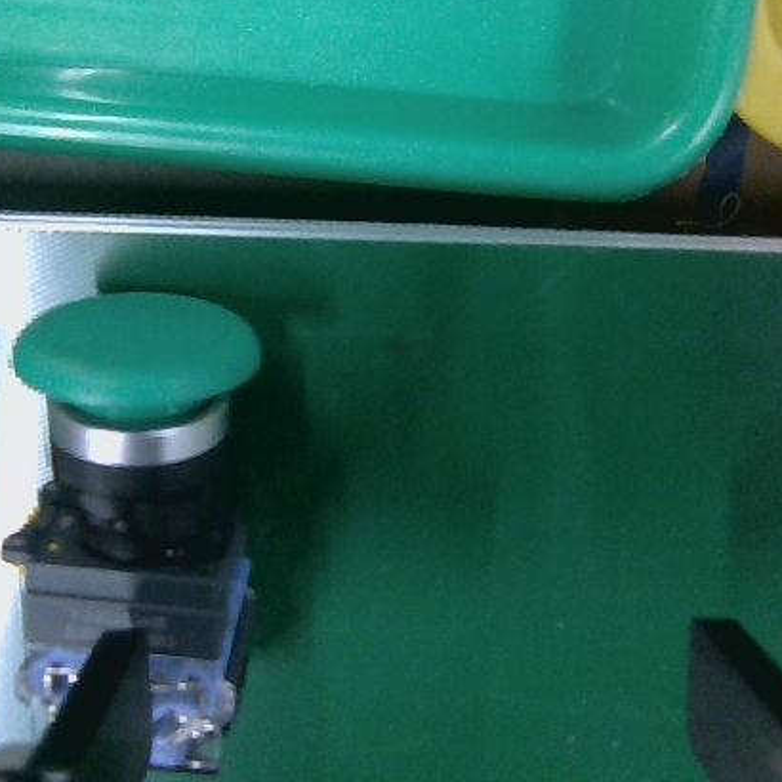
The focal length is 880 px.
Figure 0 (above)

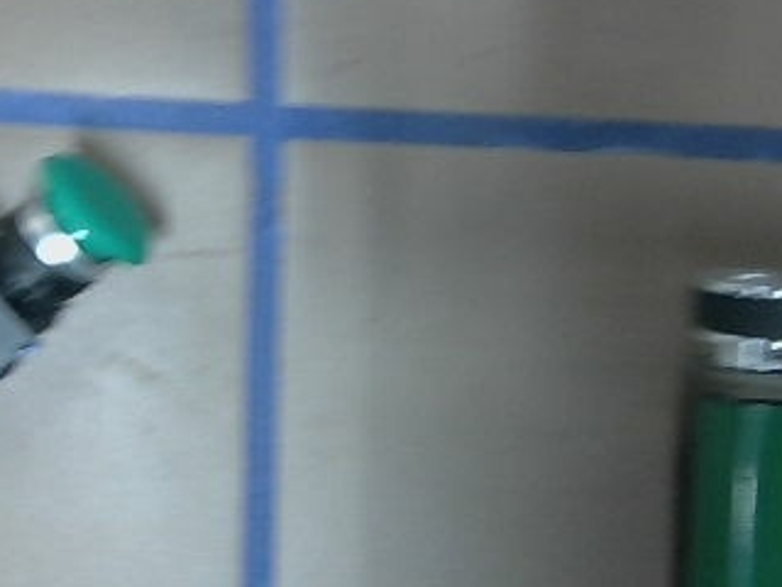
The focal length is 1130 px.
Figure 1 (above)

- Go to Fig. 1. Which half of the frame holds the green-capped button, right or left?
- Left
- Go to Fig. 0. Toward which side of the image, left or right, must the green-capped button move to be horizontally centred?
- Right
